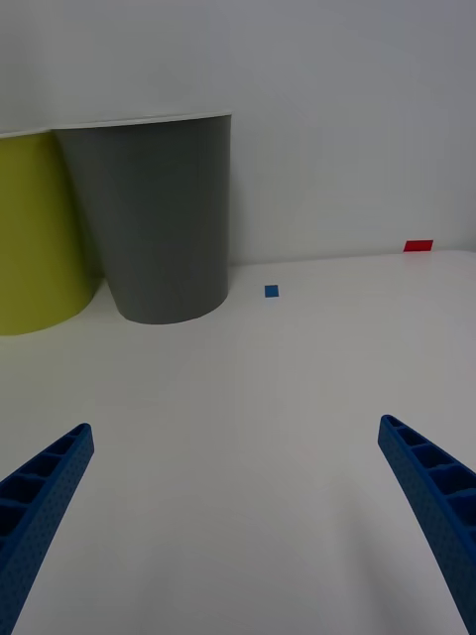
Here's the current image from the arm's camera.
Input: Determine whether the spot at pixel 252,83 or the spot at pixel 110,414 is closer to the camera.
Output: the spot at pixel 110,414
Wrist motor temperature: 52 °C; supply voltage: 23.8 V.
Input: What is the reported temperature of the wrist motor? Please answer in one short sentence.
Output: The wrist motor temperature is 52 °C.
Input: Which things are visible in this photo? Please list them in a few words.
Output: Two containers, blue square, red mark, gripper fingers
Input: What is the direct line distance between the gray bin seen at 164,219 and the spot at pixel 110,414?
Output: 21.7 centimeters
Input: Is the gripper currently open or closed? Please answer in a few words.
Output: The gripper is open.
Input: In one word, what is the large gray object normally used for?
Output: Storage
